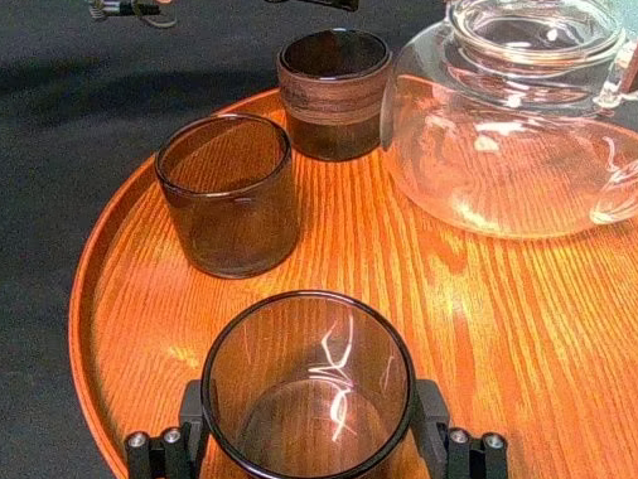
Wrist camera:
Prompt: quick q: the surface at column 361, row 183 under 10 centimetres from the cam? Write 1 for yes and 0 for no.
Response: 0

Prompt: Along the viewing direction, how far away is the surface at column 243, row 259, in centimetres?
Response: 25.0

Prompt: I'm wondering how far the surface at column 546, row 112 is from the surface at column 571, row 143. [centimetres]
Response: 1.7

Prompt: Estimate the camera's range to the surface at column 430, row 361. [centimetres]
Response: 22.1

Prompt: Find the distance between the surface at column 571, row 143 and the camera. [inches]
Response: 8.9

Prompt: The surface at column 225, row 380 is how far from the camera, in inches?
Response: 6.9

